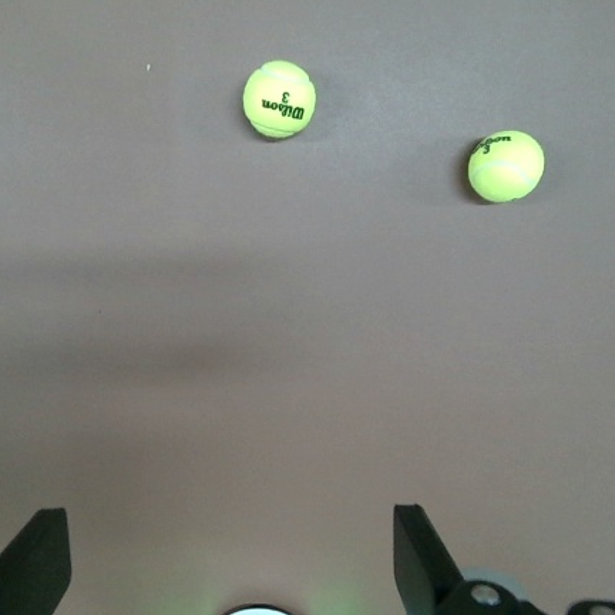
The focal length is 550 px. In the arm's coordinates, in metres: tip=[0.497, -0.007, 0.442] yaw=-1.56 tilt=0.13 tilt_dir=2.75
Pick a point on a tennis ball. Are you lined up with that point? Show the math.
Tennis ball: at (279, 96)
Where the gripper would land: (274, 274)
Error right in the picture ≈ 0.009 m
Error up in the picture ≈ 0.174 m
Picture right, in the arm's axes = (cos(yaw), sin(yaw)) = (cos(-1.56), sin(-1.56)) = (0.011, -1.000)
Picture up, in the arm's axes = (-sin(yaw), cos(yaw)) = (1.000, 0.011)
Move = error right × picture right + error up × picture up = 0.009 × (0.011, -1.000) + 0.174 × (1.000, 0.011) = (0.174, -0.007) m
Target = tip + move = (0.497, -0.007) + (0.174, -0.007) = (0.671, -0.014) m
Length of the move = √(0.174² + (-0.007)²) = 0.174 m
Lined up (within 0.02 m)? 0.174 ≥ 0.02, so no
